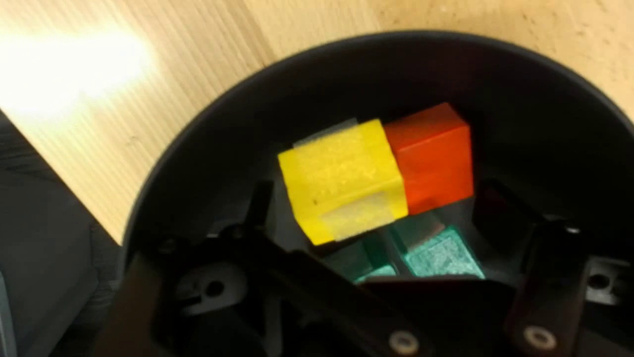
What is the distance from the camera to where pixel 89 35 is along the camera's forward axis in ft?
0.55

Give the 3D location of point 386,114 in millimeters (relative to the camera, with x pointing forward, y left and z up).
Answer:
(159, -30, 29)

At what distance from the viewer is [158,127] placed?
0.18 meters

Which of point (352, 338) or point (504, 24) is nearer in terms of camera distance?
point (352, 338)

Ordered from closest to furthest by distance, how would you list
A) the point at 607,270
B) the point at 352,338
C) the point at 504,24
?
1. the point at 352,338
2. the point at 607,270
3. the point at 504,24

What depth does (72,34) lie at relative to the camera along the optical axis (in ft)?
0.55

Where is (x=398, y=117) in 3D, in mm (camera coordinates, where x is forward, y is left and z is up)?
(159, -35, 27)

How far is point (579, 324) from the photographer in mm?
76

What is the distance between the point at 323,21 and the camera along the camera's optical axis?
160 mm

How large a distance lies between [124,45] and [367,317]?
163 mm

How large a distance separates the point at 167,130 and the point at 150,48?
0.04 m

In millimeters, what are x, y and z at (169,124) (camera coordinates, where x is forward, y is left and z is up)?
(178, 73, 27)

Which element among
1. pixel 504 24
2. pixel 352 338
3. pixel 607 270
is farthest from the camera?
pixel 504 24

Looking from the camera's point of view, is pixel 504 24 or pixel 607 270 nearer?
pixel 607 270

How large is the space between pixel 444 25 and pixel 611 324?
12.4cm

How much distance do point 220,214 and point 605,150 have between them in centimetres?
14.4

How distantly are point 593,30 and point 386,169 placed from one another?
0.360 feet

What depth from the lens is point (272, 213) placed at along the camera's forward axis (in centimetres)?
14.2

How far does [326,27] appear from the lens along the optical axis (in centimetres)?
16.0

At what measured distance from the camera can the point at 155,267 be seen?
0.315 feet

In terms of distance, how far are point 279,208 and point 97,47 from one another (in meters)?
0.11

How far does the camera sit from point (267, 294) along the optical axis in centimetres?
9.5

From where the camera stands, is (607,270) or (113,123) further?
(113,123)
